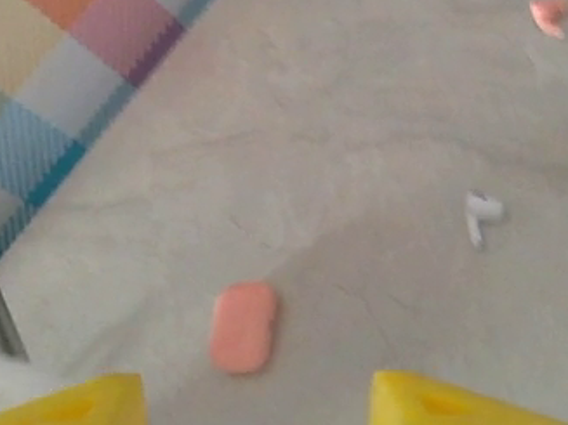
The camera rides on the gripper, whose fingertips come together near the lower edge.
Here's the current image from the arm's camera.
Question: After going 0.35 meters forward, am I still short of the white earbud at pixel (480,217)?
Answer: No

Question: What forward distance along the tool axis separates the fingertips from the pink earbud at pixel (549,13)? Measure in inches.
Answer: 14.4 inches

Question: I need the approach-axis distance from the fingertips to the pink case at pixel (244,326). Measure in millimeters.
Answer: 283 millimeters

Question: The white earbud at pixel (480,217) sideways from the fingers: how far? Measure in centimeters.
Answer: 13.7 centimeters to the right

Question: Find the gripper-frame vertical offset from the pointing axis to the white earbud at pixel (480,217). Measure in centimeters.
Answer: 14.1 centimeters down

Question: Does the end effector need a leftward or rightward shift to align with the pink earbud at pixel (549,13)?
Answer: Right

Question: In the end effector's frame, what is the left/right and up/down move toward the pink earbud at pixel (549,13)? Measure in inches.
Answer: 7.7 inches to the right / 1.7 inches down

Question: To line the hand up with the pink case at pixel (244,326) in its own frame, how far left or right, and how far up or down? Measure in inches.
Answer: 0.1 inches to the left / 9.1 inches down

